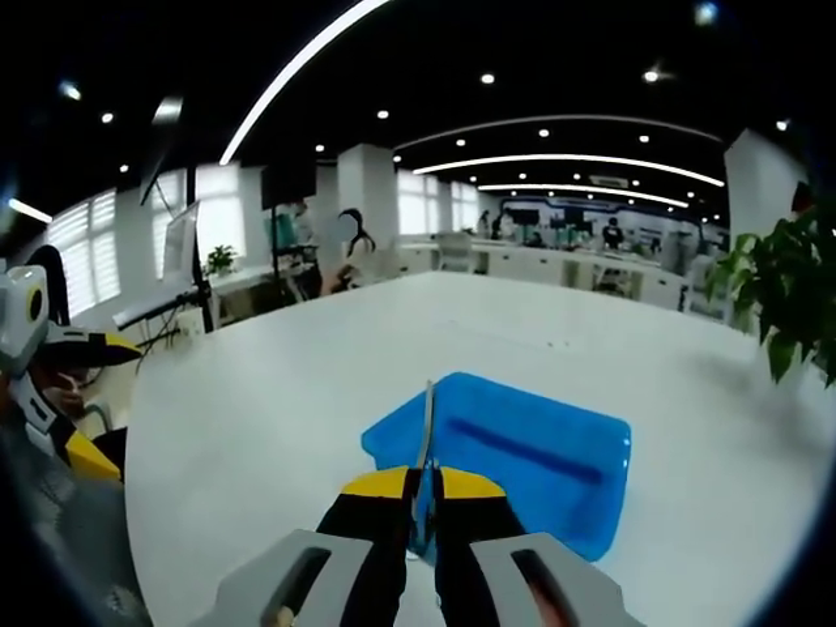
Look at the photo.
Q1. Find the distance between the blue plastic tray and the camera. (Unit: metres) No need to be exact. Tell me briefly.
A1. Looks like 0.19 m.

